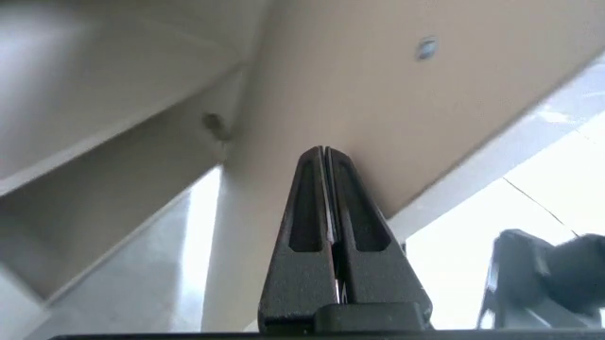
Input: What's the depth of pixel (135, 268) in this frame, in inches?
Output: 24.7 inches
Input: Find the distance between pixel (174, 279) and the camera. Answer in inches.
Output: 25.9 inches
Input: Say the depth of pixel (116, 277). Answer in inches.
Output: 23.8 inches
